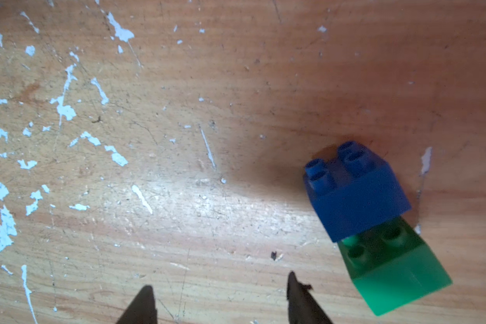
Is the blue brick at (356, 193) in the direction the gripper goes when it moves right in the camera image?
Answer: yes
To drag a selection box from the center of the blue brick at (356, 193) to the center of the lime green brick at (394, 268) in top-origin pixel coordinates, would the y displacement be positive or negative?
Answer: positive
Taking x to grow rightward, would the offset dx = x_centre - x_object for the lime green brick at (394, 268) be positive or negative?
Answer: negative
